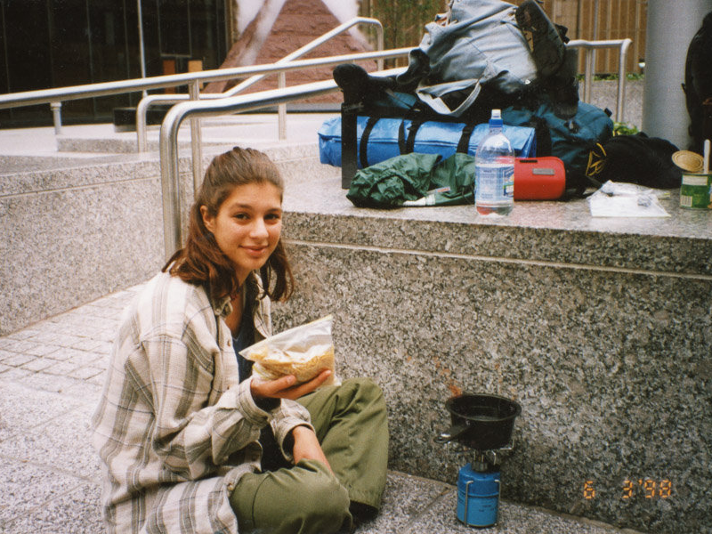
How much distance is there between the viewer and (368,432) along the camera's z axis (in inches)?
96.6

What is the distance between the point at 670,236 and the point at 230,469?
1.43m

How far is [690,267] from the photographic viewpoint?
213 cm

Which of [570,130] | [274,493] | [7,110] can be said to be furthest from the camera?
[7,110]

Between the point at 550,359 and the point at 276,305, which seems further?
the point at 276,305

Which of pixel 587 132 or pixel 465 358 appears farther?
pixel 587 132

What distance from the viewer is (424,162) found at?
2.91 m

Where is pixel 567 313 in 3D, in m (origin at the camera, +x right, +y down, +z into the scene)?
(0.66, 0.15, 2.31)

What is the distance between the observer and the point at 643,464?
227 centimetres

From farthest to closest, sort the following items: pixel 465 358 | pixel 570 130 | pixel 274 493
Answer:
1. pixel 570 130
2. pixel 465 358
3. pixel 274 493

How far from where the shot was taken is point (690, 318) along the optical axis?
2.16 meters

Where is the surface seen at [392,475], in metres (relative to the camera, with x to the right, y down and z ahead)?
(0.13, 0.76, 2.67)

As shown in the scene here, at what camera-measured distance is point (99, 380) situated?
12.2 ft

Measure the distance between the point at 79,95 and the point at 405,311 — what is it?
9.54 feet

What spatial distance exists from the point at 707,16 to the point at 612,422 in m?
2.03

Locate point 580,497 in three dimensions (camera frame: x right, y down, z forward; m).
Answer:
(0.72, 0.74, 2.37)

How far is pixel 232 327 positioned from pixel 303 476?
0.51 m

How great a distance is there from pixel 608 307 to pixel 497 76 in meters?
1.24

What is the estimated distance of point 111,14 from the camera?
12720mm

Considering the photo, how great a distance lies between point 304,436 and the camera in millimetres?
2310

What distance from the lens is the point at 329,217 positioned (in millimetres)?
2645

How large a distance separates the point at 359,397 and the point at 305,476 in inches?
19.3
